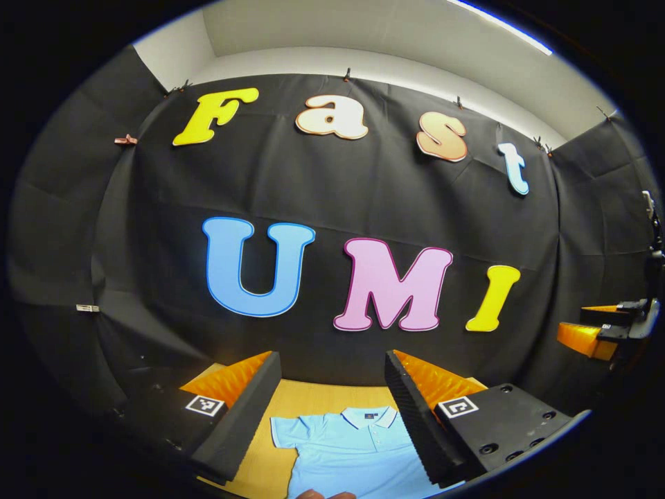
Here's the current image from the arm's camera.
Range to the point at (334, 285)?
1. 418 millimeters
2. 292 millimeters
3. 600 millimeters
3
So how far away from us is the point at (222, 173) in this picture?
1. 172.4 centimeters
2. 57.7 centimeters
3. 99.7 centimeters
2
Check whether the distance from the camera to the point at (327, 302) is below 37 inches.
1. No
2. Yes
2
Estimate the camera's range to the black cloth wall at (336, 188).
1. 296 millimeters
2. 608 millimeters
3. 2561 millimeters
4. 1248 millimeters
2
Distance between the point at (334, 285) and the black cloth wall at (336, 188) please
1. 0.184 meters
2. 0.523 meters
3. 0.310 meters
3
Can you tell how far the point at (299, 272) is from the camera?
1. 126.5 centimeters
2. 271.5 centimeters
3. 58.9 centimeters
3
